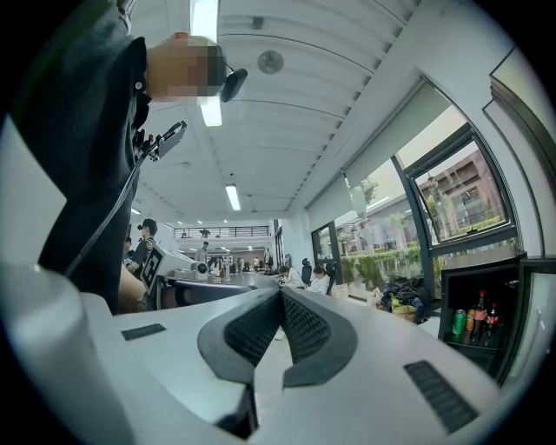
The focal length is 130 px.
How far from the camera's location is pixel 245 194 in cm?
304.0

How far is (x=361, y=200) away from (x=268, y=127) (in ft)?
5.464

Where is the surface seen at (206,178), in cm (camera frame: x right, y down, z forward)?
(-140.9, -85.8, 225.9)

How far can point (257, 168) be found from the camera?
224.9 centimetres

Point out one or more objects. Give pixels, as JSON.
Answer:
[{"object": "green can", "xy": [458, 322]}, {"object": "fridge", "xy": [512, 304]}]

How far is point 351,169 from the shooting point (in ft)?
5.871

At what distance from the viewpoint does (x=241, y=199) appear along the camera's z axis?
3.250 meters

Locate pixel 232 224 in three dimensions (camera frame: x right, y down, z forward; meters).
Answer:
(-1.465, 0.047, 3.930)

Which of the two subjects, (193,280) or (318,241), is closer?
(193,280)

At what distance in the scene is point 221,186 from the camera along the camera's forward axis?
2.582m

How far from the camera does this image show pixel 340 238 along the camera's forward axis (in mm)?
2375

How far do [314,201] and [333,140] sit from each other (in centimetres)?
155.5

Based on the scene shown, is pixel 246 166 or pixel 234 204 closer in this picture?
pixel 246 166

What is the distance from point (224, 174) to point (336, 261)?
271.4 centimetres

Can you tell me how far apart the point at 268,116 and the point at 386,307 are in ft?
8.515

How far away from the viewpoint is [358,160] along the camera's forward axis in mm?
1633

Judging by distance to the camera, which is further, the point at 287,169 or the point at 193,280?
the point at 287,169

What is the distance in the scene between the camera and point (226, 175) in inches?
90.44
